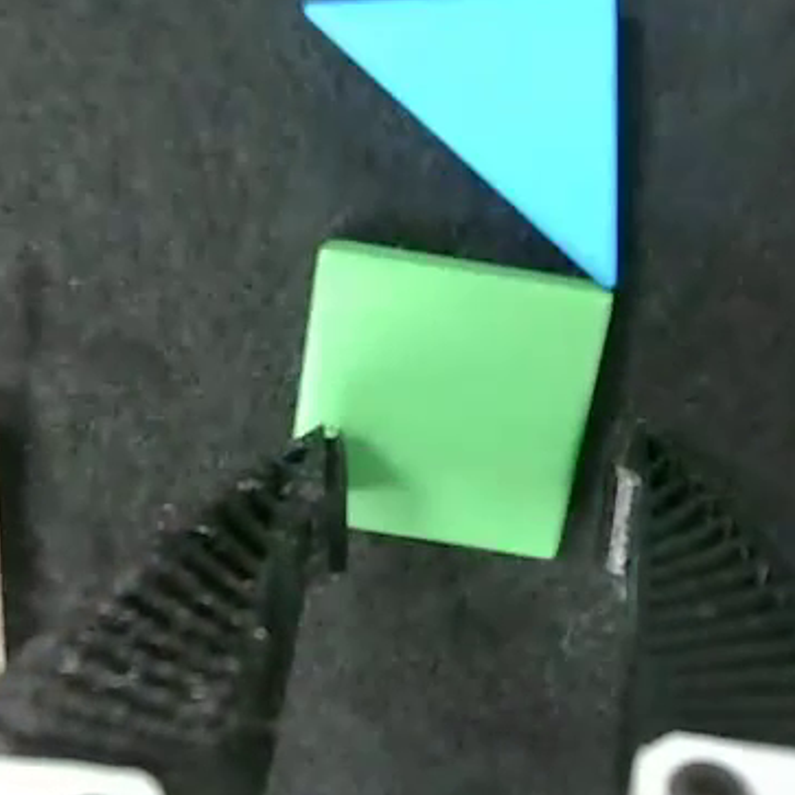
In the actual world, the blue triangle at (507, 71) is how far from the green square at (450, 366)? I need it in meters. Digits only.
0.035
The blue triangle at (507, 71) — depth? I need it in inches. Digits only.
4.4
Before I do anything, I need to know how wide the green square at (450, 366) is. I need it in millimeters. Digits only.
34
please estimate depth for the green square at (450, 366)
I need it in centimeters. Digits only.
12.0
